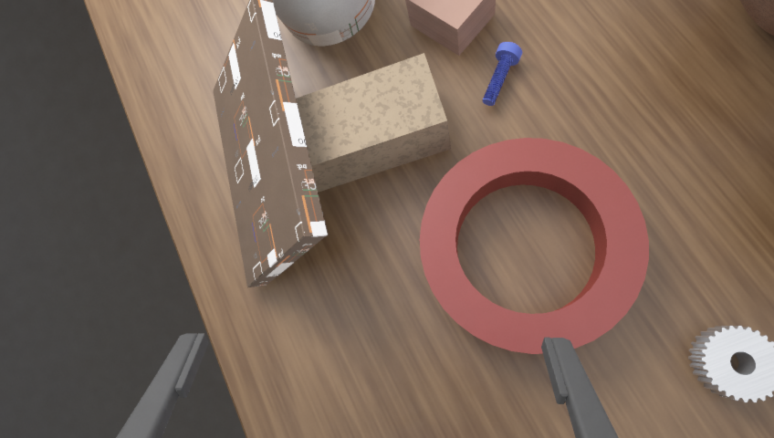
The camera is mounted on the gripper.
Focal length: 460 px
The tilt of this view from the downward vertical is 18°.
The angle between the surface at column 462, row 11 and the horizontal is 0°.
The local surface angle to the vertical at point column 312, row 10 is 4°.
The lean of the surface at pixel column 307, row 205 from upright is 46°.
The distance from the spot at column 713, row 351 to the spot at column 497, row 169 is 13.6 centimetres.
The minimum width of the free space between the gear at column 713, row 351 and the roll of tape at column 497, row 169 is 3.7 centimetres.
